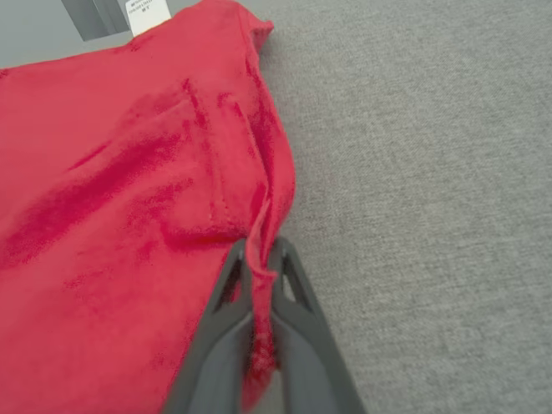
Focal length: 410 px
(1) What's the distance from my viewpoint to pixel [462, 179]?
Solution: The depth is 15.5 centimeters.
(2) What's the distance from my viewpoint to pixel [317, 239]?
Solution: The depth is 14.5 centimeters.
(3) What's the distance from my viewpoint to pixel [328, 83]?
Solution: The depth is 20.4 centimeters.
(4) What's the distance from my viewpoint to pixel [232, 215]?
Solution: The depth is 12.2 centimeters.
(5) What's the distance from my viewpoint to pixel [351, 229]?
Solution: The depth is 14.6 centimeters.
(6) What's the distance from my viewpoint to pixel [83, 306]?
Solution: The depth is 12.4 centimeters.
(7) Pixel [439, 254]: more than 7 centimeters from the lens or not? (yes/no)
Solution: Yes.
